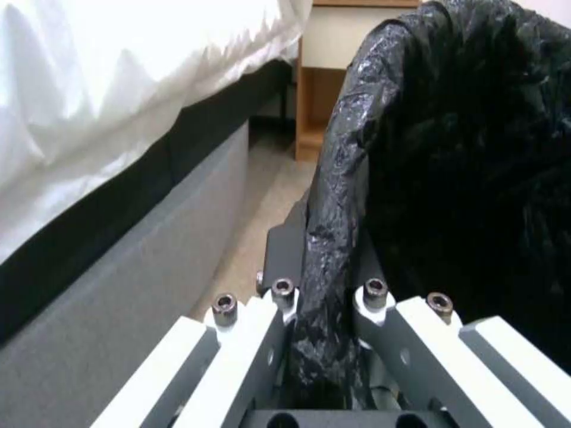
What is the direct line distance between the black bag at (463, 149) and pixel (198, 59) in m? Number only.
0.365
What is the direct line distance between pixel (168, 294) and pixel (429, 386) in m? Number only.
0.498
What is the direct line distance between pixel (59, 339) and pixel (226, 353) in m? Number only.
0.351
